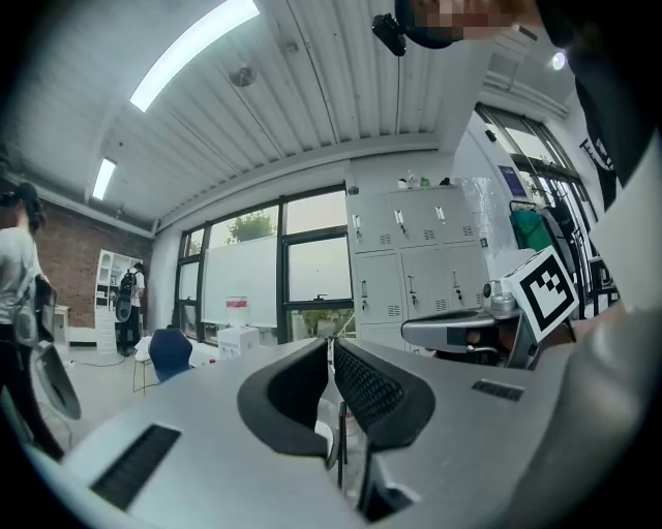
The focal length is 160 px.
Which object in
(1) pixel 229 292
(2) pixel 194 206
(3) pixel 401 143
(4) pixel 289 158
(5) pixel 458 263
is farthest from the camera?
(2) pixel 194 206

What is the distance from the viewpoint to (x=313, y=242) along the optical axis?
198.5cm

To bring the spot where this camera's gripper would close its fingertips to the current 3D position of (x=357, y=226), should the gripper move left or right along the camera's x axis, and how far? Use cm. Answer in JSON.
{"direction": "right", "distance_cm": 18.9}

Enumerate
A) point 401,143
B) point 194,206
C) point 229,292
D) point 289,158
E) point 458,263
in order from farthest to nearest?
point 194,206 → point 289,158 → point 401,143 → point 229,292 → point 458,263

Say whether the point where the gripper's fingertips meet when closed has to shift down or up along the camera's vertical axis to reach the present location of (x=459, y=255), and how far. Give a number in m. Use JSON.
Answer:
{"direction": "up", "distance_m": 0.096}

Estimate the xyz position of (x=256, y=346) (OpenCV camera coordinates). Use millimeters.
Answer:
(-747, 862, 1392)

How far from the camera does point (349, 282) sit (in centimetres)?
178.7

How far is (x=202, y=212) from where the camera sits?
2274 millimetres

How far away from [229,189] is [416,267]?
103.26 inches

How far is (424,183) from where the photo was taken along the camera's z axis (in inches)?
45.18

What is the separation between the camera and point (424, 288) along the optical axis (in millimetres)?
901

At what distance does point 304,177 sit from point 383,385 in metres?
2.221

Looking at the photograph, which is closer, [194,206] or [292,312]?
[292,312]

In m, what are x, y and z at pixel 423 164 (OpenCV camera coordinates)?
(1.160, -1.206, 1.581)

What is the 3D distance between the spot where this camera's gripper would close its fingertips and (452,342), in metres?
0.121

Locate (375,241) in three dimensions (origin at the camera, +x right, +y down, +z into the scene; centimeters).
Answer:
(31.5, -14.2, 103.6)

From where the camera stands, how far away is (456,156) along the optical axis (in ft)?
4.654

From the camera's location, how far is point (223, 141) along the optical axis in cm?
142.1

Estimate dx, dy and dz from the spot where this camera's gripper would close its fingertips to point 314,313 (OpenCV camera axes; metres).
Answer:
(-0.190, 0.587, 1.766)

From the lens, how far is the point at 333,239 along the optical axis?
1.929 m

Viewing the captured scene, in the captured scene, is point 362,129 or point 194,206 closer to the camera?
point 362,129

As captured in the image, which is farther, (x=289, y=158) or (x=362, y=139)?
(x=289, y=158)

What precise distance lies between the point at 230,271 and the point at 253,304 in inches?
28.62

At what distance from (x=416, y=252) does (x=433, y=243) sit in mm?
147

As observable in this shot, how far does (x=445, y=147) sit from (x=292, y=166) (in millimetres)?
1981

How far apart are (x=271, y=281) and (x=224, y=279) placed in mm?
945

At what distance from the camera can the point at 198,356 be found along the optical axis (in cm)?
152.9
